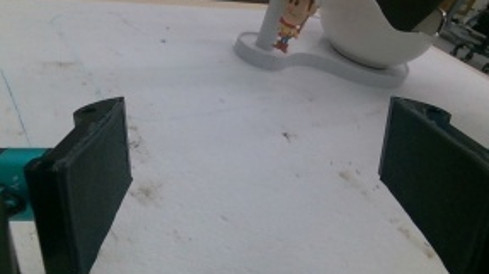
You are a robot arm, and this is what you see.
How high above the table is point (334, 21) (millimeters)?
Its height is 49 mm.
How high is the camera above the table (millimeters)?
It's 151 mm up.
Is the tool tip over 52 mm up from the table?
Yes.
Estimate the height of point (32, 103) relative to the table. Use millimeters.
It's 0 mm up.
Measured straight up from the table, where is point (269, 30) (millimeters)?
It's 33 mm up.
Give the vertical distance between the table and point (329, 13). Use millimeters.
Its height is 54 mm.
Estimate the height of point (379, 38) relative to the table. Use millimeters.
It's 55 mm up.
